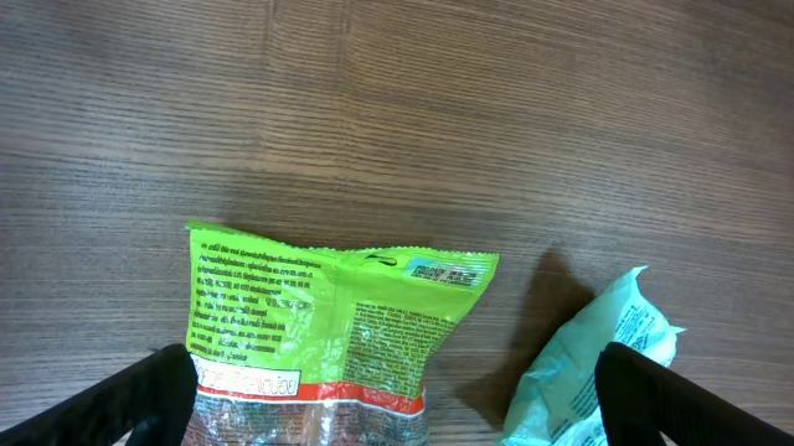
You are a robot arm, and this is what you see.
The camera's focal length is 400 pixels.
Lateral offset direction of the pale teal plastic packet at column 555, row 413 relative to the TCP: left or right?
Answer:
right
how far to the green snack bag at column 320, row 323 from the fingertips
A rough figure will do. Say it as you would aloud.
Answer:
nine centimetres
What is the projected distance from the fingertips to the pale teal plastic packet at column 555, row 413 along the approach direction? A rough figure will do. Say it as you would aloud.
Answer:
eight centimetres
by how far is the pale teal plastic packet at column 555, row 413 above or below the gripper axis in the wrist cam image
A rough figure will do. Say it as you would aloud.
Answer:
down: eleven centimetres
